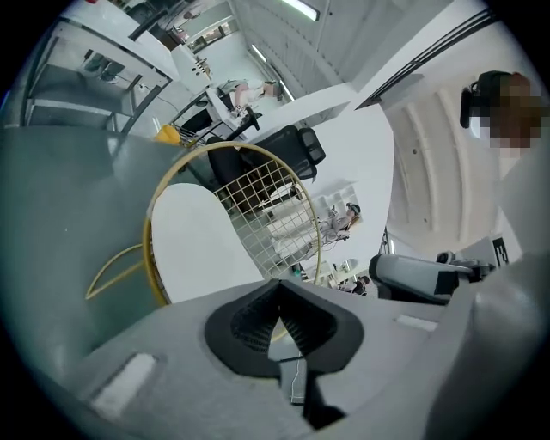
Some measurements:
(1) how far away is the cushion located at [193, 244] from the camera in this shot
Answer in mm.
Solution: 219 mm.
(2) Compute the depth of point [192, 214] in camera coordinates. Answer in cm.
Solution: It's about 24.3 cm away.
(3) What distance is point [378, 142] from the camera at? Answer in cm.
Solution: About 230.5 cm from the camera.
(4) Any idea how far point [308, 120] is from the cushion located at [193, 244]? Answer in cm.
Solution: About 550.4 cm, straight-line.
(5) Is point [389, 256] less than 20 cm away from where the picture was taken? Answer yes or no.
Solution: Yes
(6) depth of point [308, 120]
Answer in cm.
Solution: Maybe 413.4 cm.
